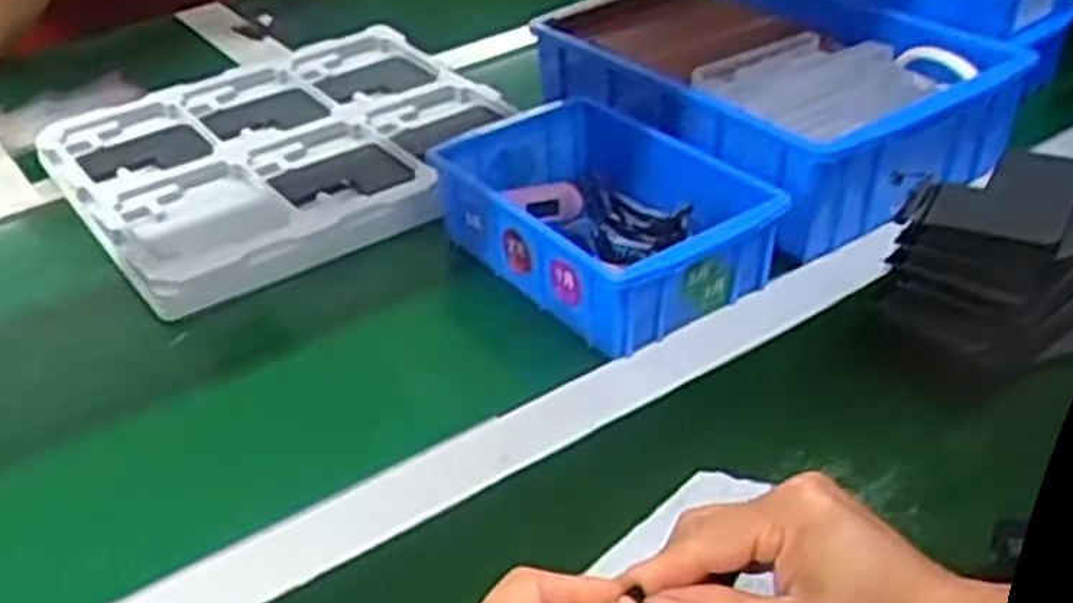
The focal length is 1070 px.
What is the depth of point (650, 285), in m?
0.674
